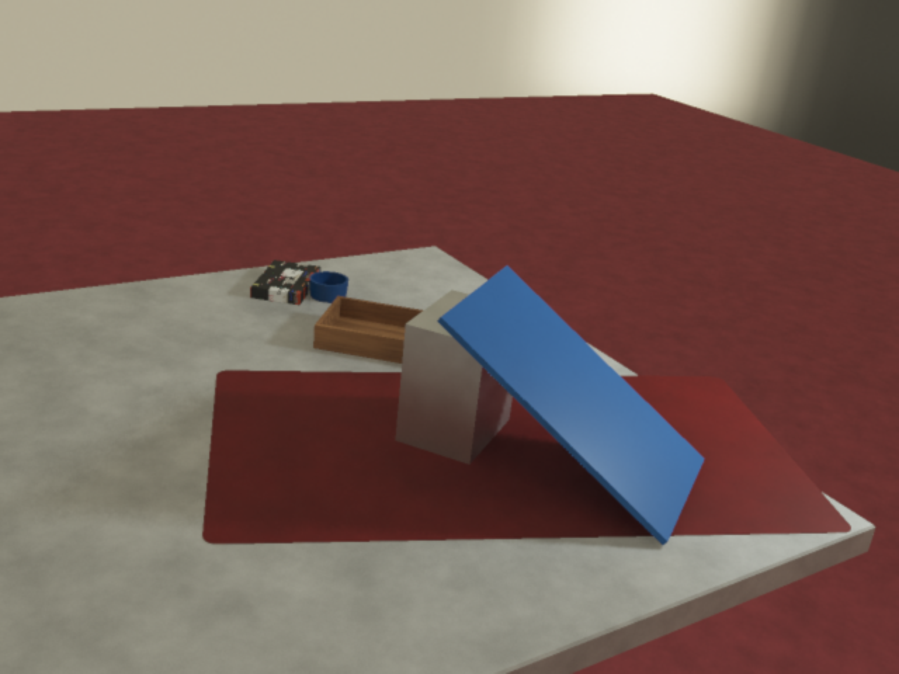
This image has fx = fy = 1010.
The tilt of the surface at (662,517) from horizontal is 33°.
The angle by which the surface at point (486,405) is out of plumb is 0°.
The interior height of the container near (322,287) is 2.0 cm.
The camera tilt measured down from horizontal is 24°.
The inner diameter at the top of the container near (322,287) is 4.1 cm.
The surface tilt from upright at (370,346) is 0°.
